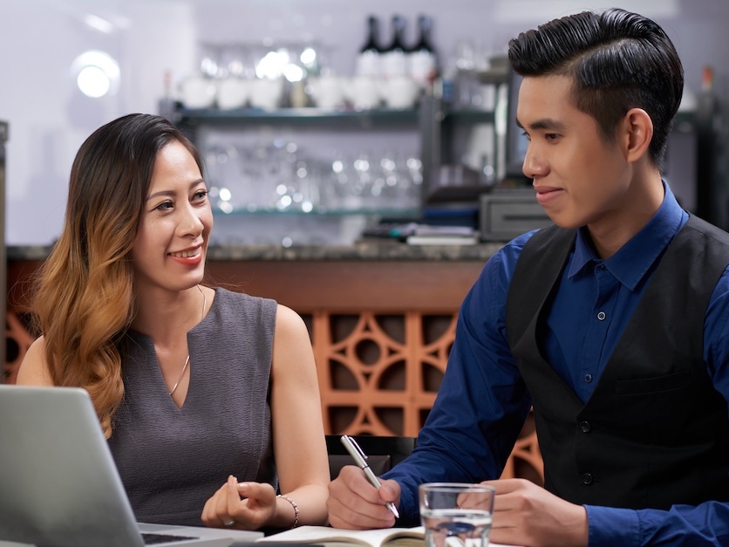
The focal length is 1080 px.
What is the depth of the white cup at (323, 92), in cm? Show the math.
Endpoints: (307, 92), (343, 92)
True span ≈ 17.7 cm
Span in the image = 343 - 307 = 36 px
Depth = focal length · true span / span in the image = 1080 · 17.7 / 36 = 531.0 cm
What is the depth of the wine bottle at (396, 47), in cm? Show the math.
Endpoints: (397, 14), (394, 76)
True span ≈ 30.6 cm
Span in the image = √((397 - 394)² + (76 - 14)²) = 62 px
Depth = focal length · true span / span in the image = 1080 · 30.6 / 62 = 533.0 cm
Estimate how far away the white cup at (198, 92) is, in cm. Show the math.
Endpoints: (179, 92), (216, 92)
True span ≈ 18.3 cm
Span in the image = 216 - 179 = 37 px
Depth = focal length · true span / span in the image = 1080 · 18.3 / 37 = 534.2 cm
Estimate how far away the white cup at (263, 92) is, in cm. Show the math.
Endpoints: (249, 93), (282, 93)
True span ≈ 16.3 cm
Span in the image = 282 - 249 = 33 px
Depth = focal length · true span / span in the image = 1080 · 16.3 / 33 = 533.5 cm
